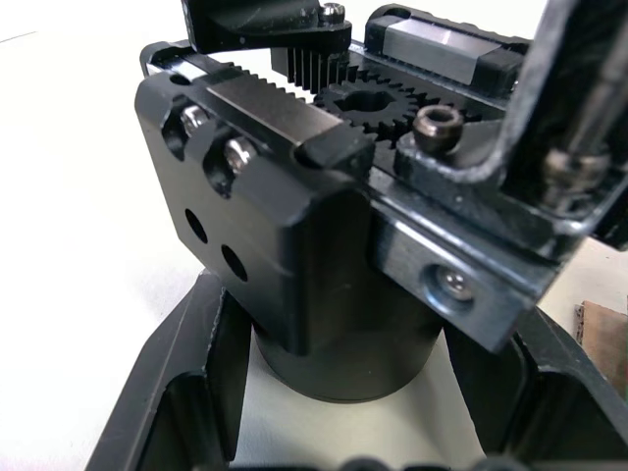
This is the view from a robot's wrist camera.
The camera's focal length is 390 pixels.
1. What is the true 3D distance from the surface at (275, 443) to the surface at (264, 390) (cm)? No need to be exact.
1 cm
2. The surface at (426, 392) is how far from the surface at (55, 308) (cm)? No need to be exact.
10 cm
3. 20 cm — is the surface at (34, 310) closer than that to the camera? Write 1 for yes and 0 for no.
1
4. Checking: how far is the surface at (426, 392) from my camera right now (cm)? No need to be exact.
9 cm
5. Which object, the surface at (422, 99) or the surface at (264, 390), has more distance to the camera?
the surface at (264, 390)
